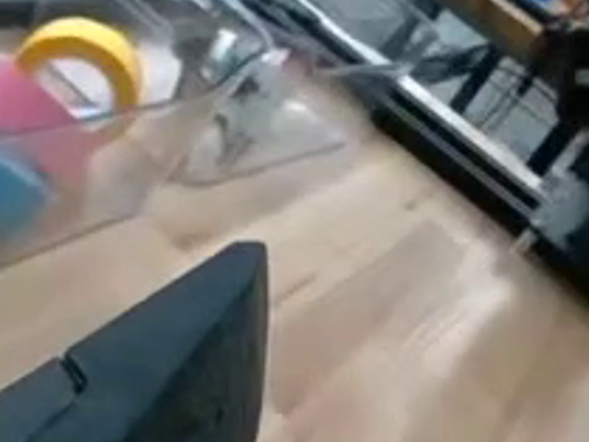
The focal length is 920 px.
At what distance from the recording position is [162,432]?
72 millimetres

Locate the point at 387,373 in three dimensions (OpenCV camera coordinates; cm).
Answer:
(4.9, 7.7, 47.4)

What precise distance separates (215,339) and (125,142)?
34.8cm

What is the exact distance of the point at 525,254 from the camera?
71.3 cm

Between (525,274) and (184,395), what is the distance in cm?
63.1

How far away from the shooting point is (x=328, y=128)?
27.33 inches

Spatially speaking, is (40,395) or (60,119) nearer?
(40,395)

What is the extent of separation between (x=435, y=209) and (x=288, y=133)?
13.0 cm

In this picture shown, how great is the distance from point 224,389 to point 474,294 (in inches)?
21.01

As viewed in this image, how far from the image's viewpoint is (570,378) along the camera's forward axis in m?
0.581

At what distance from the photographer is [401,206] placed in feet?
2.136

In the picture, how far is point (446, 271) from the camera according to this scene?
0.609 metres

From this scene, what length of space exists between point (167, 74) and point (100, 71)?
11.8cm

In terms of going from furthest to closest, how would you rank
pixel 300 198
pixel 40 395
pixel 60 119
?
pixel 300 198 > pixel 60 119 > pixel 40 395

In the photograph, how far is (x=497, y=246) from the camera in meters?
0.695

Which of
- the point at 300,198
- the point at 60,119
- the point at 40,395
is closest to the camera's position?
the point at 40,395

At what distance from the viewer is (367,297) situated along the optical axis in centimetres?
52.5

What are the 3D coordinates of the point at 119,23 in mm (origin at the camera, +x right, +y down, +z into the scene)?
(-106, -122, 566)

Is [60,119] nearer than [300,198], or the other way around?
[60,119]

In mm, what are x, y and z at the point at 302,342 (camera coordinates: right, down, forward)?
(5, 58, 455)

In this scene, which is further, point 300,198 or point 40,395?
point 300,198

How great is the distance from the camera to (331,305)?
19.51 inches
